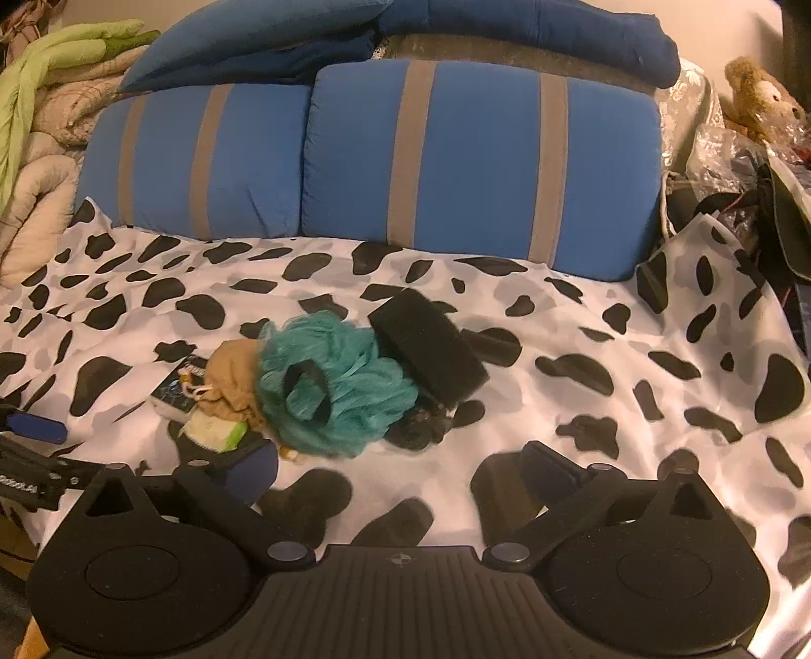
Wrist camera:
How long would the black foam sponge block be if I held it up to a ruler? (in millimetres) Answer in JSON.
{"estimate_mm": 95}

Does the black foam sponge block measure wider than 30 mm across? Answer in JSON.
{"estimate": true}

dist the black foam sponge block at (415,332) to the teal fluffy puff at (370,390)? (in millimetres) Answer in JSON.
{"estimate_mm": 54}

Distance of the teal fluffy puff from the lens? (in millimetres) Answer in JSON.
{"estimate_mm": 254}

